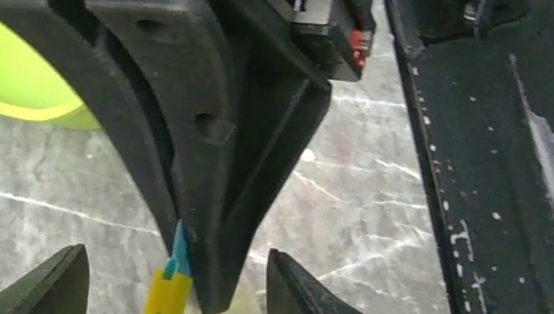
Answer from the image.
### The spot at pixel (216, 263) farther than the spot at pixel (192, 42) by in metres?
0.061 m

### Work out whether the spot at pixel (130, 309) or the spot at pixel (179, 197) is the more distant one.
The spot at pixel (130, 309)

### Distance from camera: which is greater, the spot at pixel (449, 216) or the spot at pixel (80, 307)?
The spot at pixel (449, 216)

